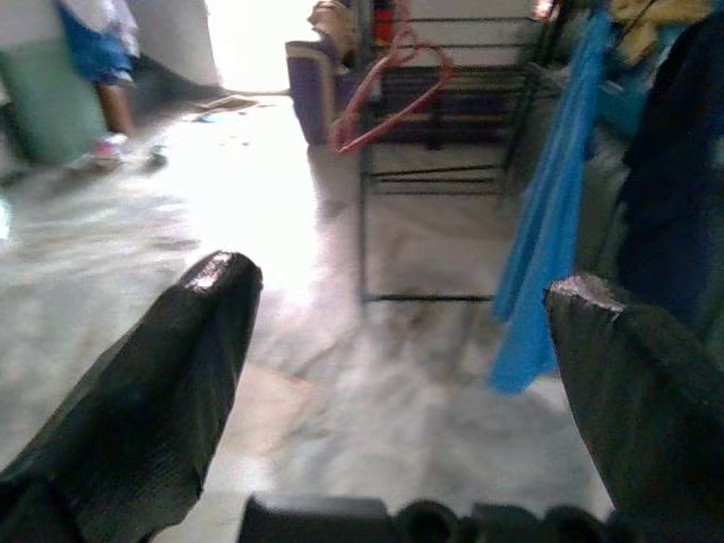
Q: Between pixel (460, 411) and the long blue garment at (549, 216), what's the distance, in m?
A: 0.50 m
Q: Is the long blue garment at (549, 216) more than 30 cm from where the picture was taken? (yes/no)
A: yes
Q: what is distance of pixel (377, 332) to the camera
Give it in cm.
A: 114 cm
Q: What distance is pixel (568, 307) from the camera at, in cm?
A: 9 cm
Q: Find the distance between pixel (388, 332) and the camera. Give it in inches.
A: 45 in
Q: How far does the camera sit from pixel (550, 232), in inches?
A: 24 in
